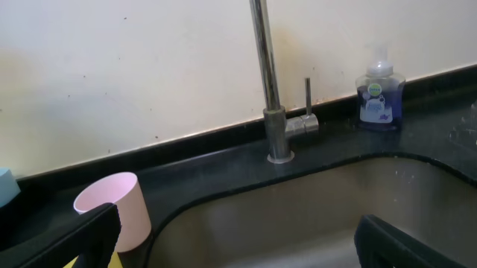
1. If every pixel's x is replaced by image width minus x, does the pink cup then sit to the left or right of the faucet?
right
2. Is the horizontal gap from the pink cup to the right edge bigger than half the image width?
yes
3. If the robot must leave behind whichever item appears nearer the bottom of the photo, which of the pink cup or the faucet does it take?
the faucet
4. If I slice the image with a vertical cut through the gripper, which piece, left or right, would contain the faucet?
right
